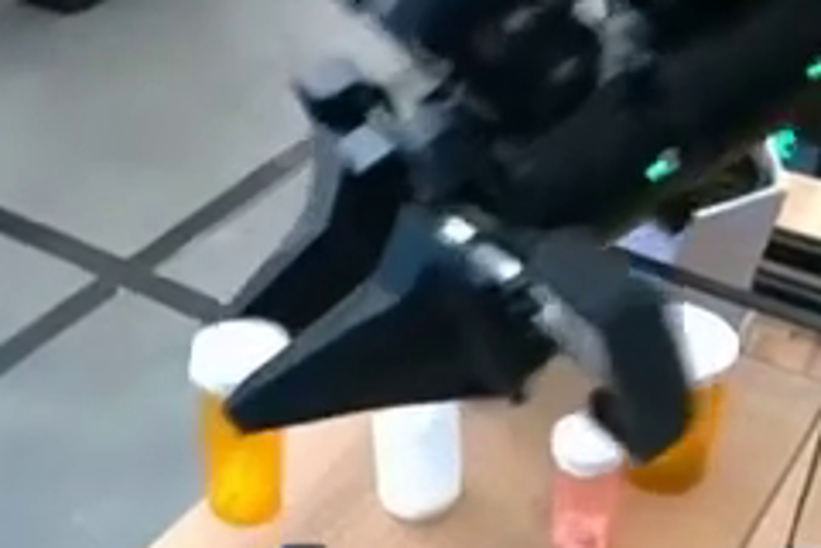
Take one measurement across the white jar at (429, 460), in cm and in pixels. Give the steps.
Actual size ≈ 3.4 cm
Opposite edges: (374, 460), (460, 460)
Apparent size = 460 - 374 = 86 px
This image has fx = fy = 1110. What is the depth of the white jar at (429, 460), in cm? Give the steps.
Distance = focal length * actual size / apparent size = 1110 * 3.4 / 86 = 43.9 cm
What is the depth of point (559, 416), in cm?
49.0
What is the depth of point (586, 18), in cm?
30.5
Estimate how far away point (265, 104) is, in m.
2.724
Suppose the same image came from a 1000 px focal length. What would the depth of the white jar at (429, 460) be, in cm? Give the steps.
Distance = focal length * actual size / apparent size = 1000 * 3.4 / 86 = 39.5 cm
